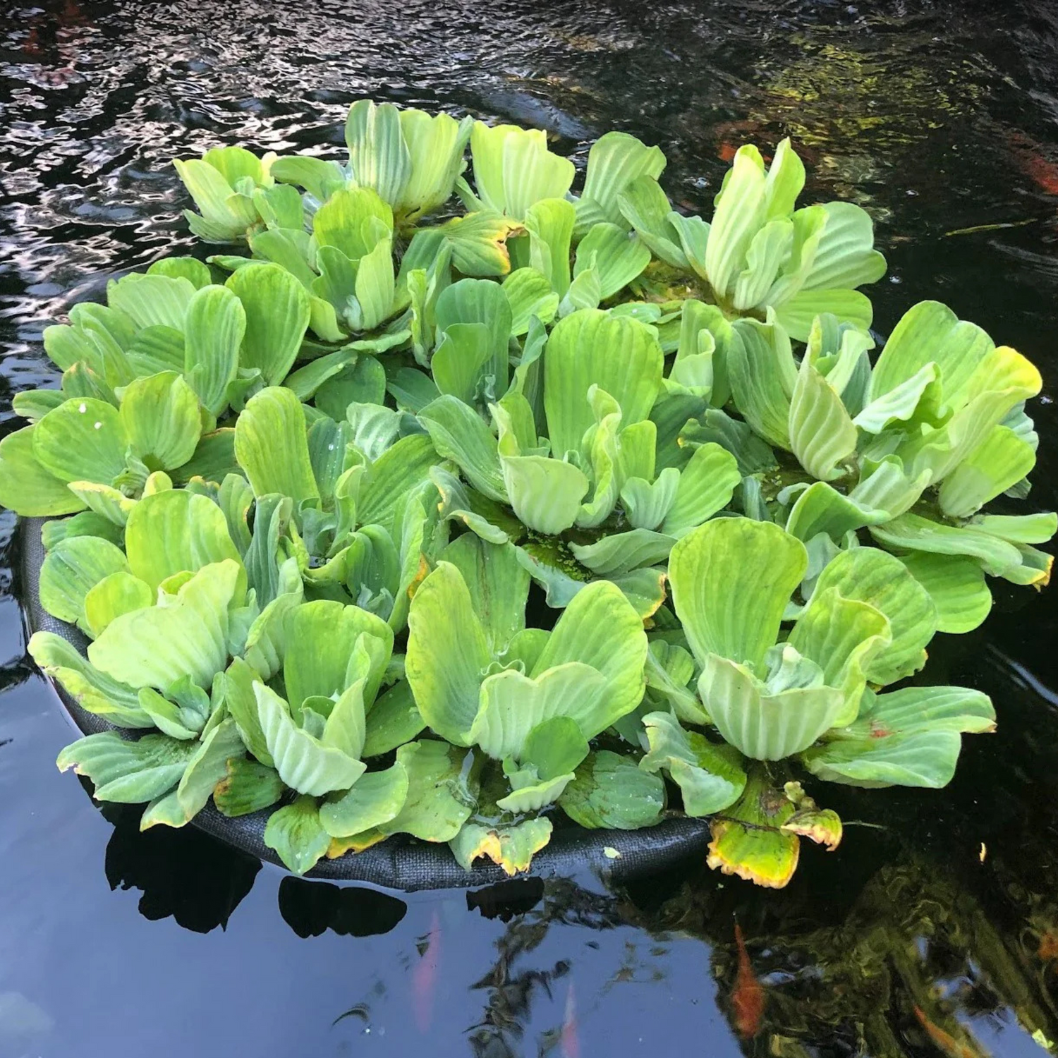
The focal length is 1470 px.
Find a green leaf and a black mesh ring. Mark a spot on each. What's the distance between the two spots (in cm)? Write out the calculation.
Green leaf: at (905, 738), depth ~ 123.2 cm
Black mesh ring: at (398, 852), depth ~ 123.2 cm
Gap in the image plane ~ 43.6 cm
Depth gap = 123.2 - 123.2 = 0.0 cm
Straight-line distance = sqrt(gap in the image plane**2 + depth gap**2) = sqrt(43.6**2 + 0.0**2) = 43.6 cm
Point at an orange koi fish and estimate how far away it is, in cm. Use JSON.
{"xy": [427, 977], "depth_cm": 121.4}
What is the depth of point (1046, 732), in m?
1.437
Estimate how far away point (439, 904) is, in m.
1.247
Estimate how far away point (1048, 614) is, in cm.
156.1
